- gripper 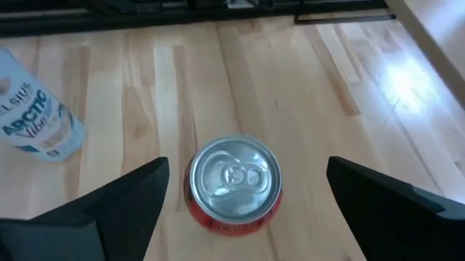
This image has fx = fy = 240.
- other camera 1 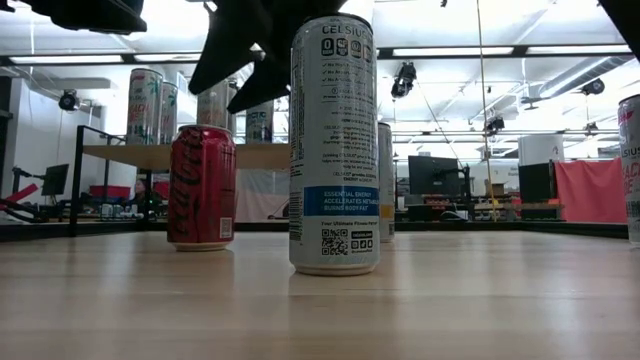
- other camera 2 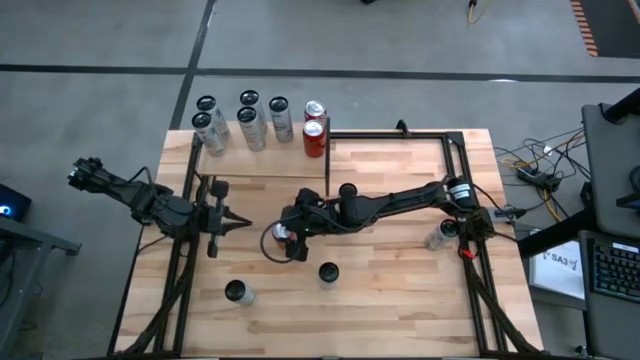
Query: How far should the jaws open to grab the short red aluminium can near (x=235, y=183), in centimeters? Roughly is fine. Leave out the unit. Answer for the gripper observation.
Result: 6
